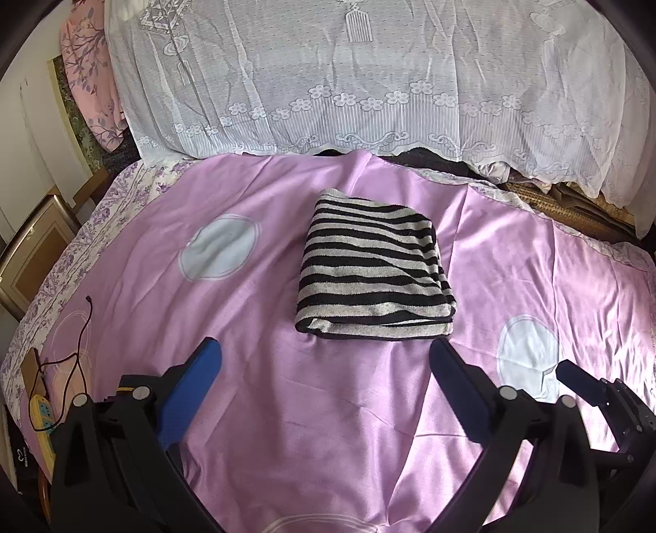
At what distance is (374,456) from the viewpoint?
22.0 centimetres

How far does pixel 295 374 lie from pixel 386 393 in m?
0.110

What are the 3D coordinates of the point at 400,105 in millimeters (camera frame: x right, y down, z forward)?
(171, -378, 467)

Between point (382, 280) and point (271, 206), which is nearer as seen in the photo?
point (382, 280)

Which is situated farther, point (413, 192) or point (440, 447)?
point (413, 192)

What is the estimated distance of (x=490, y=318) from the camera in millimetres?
328

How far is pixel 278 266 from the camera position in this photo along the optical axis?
0.387 m

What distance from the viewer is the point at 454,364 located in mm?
86

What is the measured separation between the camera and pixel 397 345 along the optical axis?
312mm

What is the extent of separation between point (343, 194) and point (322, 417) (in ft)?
1.205

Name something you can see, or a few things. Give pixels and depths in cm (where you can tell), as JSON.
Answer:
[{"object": "black-and-white striped garment", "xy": [371, 271], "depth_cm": 31.2}, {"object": "pink satin bedspread", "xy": [287, 410], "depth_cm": 25.2}, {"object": "white lace cover", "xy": [369, 82]}, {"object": "black cable", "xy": [34, 429]}]

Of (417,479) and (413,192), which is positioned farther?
(413,192)

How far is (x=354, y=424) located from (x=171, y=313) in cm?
30.8

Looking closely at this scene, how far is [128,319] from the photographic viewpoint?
1.081ft

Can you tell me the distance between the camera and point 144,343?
30.5 centimetres

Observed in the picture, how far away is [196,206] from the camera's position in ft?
1.681

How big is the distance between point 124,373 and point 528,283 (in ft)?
2.301

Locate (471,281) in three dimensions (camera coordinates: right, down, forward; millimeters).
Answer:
(246, 18, 374)
